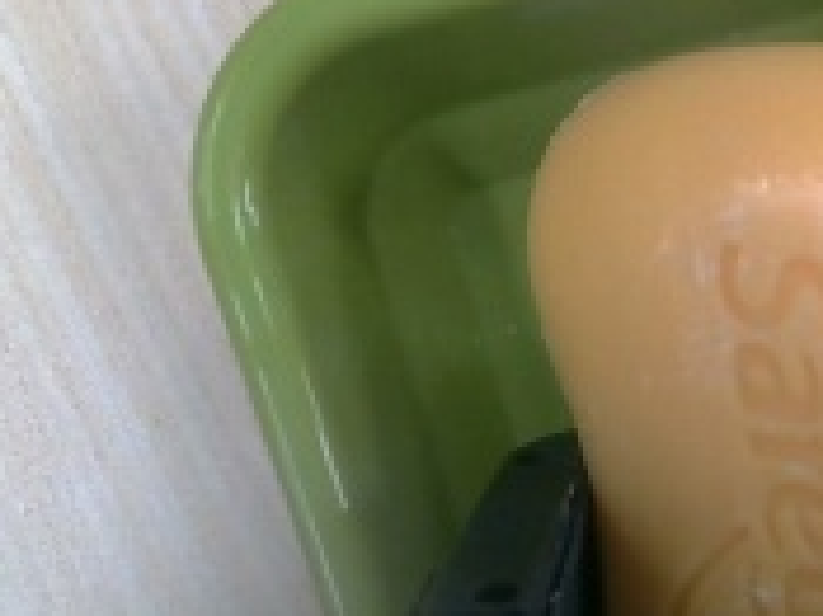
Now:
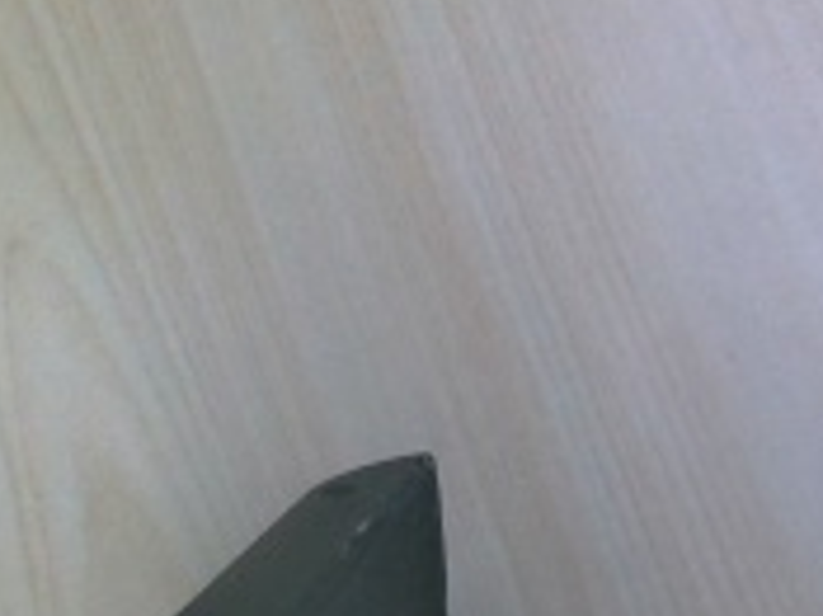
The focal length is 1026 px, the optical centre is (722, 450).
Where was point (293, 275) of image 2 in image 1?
out of view
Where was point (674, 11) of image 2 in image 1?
out of view
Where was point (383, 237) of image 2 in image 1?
out of view
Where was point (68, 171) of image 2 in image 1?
out of view
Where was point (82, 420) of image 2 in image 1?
out of view
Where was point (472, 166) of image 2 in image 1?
out of view
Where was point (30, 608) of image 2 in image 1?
out of view
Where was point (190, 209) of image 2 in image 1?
out of view
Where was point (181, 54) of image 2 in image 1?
out of view
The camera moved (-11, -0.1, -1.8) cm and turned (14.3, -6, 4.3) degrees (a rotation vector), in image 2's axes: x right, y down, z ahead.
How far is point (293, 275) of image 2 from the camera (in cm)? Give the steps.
Match in image 1: out of view, so can't triangulate
Estimated depth ~ 16.1 cm
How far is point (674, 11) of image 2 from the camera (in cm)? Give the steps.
Match in image 1: out of view, so can't triangulate
Estimated depth ~ 16.2 cm
